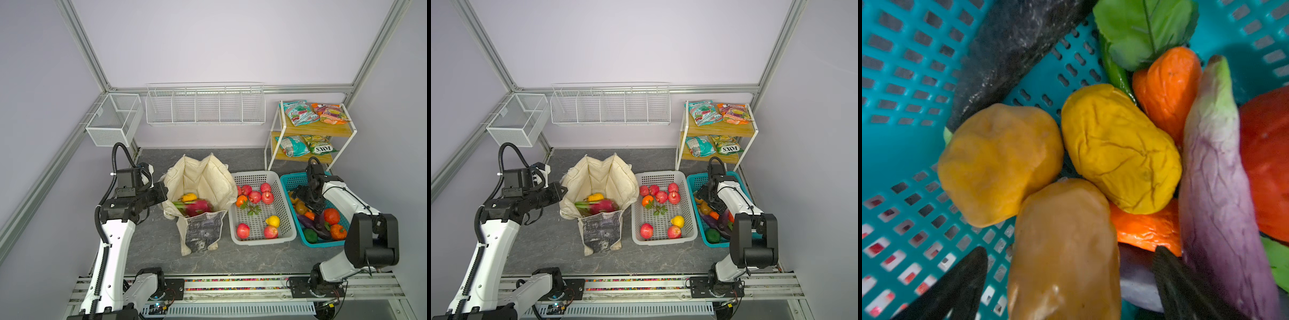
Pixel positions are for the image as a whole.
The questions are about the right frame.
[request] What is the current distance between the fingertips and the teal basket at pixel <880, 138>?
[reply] 0.130 m
